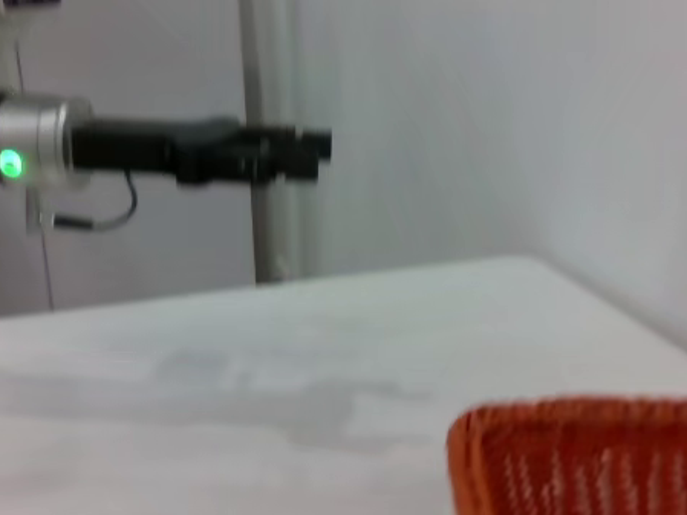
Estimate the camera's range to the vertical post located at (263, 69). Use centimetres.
Somewhere near 170.3 cm.

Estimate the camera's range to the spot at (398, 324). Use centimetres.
Somewhere near 81.9 cm.

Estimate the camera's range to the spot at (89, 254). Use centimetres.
Somewhere near 166.3 cm.

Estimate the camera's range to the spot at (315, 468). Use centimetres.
Somewhere near 61.2 cm.

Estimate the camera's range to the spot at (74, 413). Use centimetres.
Somewhere near 68.9 cm.

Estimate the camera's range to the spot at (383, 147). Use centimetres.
Somewhere near 125.0 cm.

